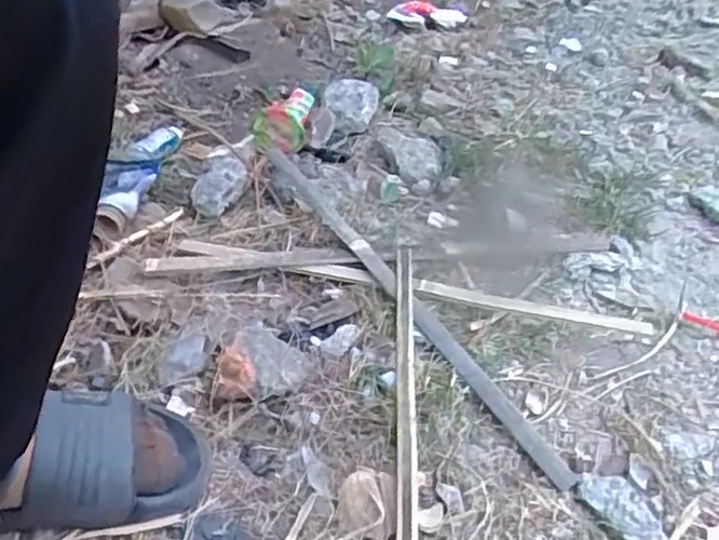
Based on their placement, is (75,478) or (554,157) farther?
(554,157)

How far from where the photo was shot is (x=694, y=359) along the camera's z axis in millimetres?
666

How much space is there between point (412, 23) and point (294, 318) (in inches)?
30.48

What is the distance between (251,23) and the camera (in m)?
1.17

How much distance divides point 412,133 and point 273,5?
51.6cm

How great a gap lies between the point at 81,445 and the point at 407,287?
1.093 feet

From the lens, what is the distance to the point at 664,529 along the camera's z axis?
52.1cm

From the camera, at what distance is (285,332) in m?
0.65

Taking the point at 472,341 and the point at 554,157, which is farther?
the point at 554,157

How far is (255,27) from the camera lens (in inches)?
45.44

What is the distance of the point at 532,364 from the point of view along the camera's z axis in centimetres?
63.5

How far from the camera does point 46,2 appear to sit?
20.2 centimetres

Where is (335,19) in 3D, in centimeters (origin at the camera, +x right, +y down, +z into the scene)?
(-4.6, -47.2, 123.3)

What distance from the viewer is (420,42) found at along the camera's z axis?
1.18m

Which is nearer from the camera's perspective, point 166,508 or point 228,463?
point 166,508

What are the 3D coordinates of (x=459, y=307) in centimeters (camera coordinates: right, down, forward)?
(10.3, 3.8, 67.2)

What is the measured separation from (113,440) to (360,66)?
29.85 inches

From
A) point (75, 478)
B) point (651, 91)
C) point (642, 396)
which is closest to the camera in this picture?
point (75, 478)

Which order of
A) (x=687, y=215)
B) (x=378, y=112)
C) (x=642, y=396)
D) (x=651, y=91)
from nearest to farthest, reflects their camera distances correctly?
(x=642, y=396) < (x=687, y=215) < (x=378, y=112) < (x=651, y=91)

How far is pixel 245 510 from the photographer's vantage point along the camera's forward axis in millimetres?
510

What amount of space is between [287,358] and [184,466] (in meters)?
0.14

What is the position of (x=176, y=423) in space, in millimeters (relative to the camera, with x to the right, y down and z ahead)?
(-154, 129, 548)

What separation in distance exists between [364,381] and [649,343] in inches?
11.80
